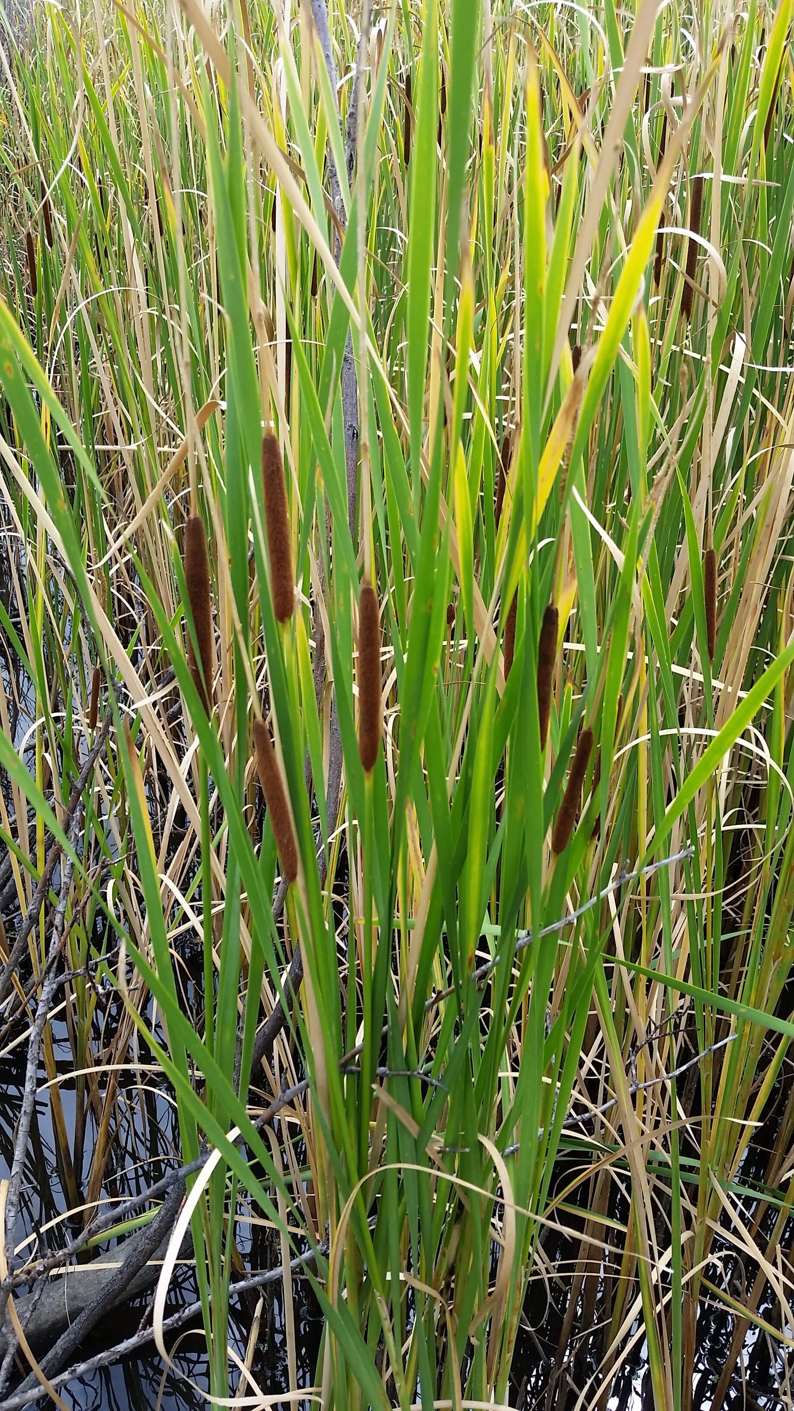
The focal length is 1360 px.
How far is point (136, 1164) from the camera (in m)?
2.053
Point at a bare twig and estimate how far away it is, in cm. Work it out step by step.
Position in the image: (632, 1091)
Edge pixels: (502, 1153), (736, 1037)
Span in pixels = √((736 - 502)² + (1153 - 1037)²) = 261 px
Physical span ≈ 30.1 cm
Depth = focal length × physical span / span in pixels = 1360 × 30.1 / 261 = 156.8 cm
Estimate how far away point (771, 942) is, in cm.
151.4
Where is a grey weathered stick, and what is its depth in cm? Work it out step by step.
Position in the image: (116, 1286)
Edge pixels: (28, 1390), (184, 1181)
Span in pixels = √((184 - 28)² + (1390 - 1181)²) = 261 px
Physical span ≈ 29.1 cm
Depth = focal length × physical span / span in pixels = 1360 × 29.1 / 261 = 151.6 cm
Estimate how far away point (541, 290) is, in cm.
103.0
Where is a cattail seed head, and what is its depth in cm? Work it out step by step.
Position in the image: (200, 608)
Edge pixels: (194, 515), (208, 714)
Span in pixels = √((208 - 194)² + (714 - 515)²) = 199 px
Physical span ≈ 15.4 cm
Depth = focal length × physical span / span in pixels = 1360 × 15.4 / 199 = 105.2 cm
